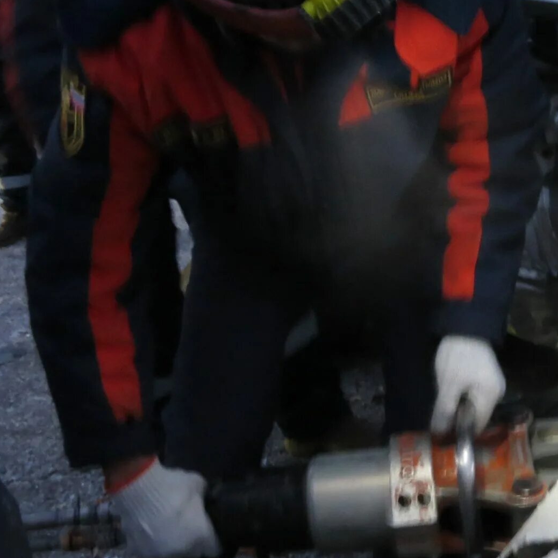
1. Tell me the distance between the metal cylinder of tool at pixel [307, 505] and the hydraulic rescue tool at pixel [383, 495]. (in feet)
about 0.3 feet
2. Tell me the distance between the white work glove at pixel [165, 516] and the red and navy uniform jacket at pixel [286, 150]. (in feet)
about 1.7 feet
3. Tell me the distance between the spot at pixel [500, 498] and the spot at pixel [286, 214]. (in feet)
about 1.6 feet
4. Tell me the distance between the spot at pixel [372, 166] and the spot at pixel [164, 83]. (in feet)
about 1.0 feet
5. Tell me if the hydraulic rescue tool at pixel [383, 495] is beyond 3 feet from the camera.
yes
6. What's the z-distance of the white work glove at pixel [165, 516] from the camera? (in feet)
about 5.2 feet
